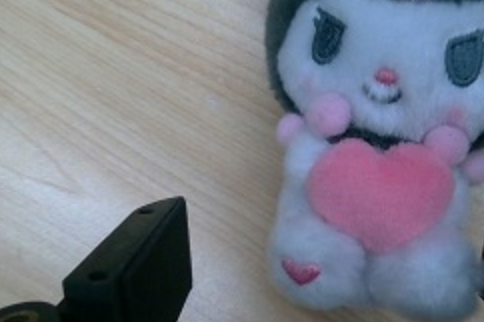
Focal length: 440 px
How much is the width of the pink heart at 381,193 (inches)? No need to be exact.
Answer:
I'd say 1 inch.
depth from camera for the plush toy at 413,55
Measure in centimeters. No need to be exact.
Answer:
Its depth is about 10 centimeters.
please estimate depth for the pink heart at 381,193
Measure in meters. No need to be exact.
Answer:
Somewhere near 0.09 meters.
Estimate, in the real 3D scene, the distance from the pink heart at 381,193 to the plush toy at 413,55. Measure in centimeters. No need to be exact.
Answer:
Roughly 3 centimeters in a straight line.
